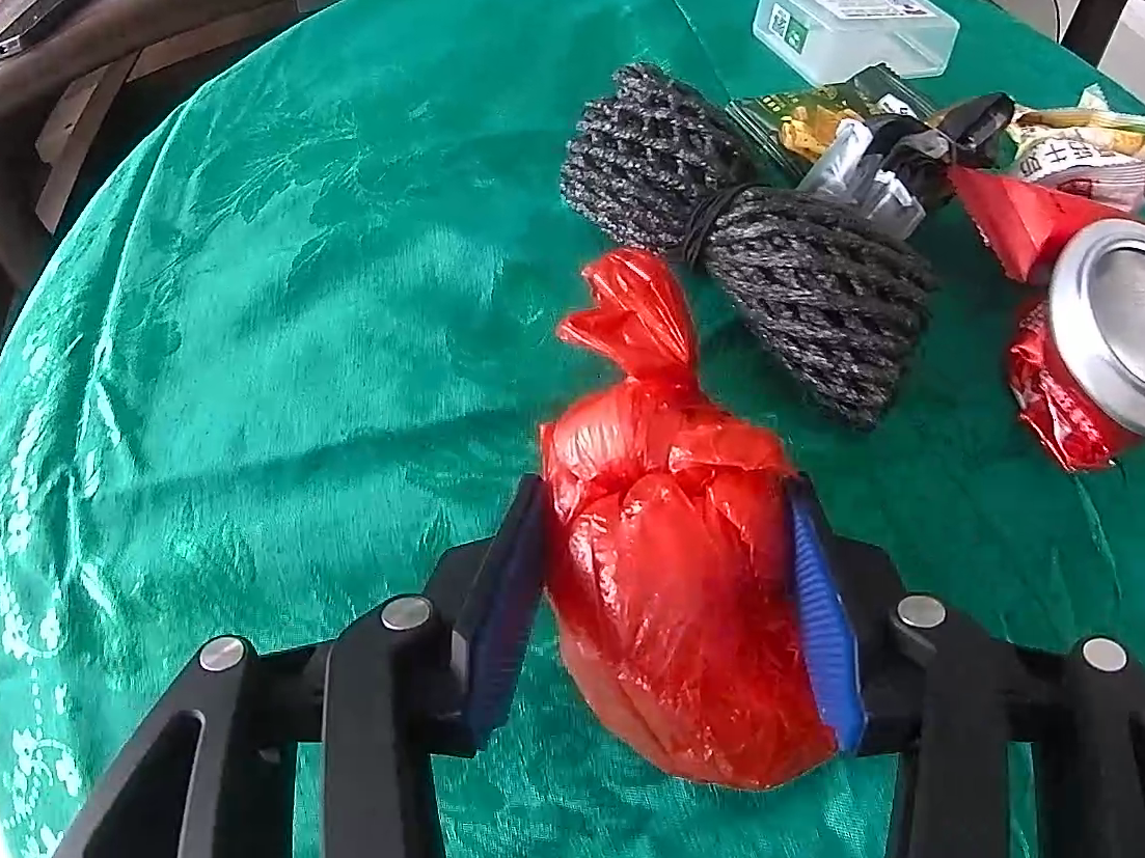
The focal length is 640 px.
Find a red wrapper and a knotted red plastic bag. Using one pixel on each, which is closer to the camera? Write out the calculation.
Red wrapper: pixel (1021, 220), depth ≈ 17.0 cm
Knotted red plastic bag: pixel (670, 590), depth ≈ 9.6 cm
Compare the depths: 9.6 < 17.0
Answer: knotted red plastic bag
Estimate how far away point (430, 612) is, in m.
0.075
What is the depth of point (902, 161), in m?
0.172
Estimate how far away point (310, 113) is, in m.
0.222
